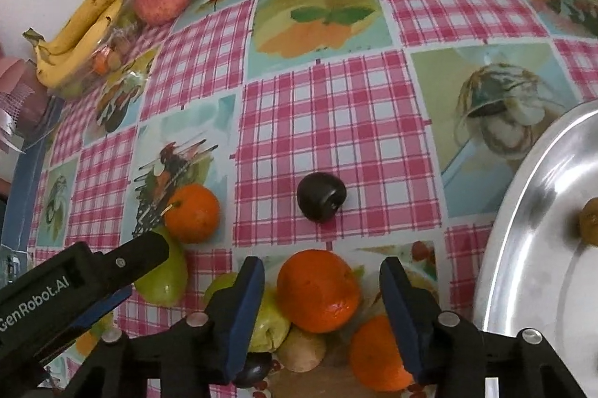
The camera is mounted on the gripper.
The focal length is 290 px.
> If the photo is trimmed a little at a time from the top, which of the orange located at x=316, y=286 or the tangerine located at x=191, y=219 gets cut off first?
the tangerine
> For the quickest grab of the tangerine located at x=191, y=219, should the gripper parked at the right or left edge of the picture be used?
left
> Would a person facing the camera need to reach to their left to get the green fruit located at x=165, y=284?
no
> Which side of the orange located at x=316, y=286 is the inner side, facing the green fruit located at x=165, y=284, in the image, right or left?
left
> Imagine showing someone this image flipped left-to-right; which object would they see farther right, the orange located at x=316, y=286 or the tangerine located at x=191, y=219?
the tangerine
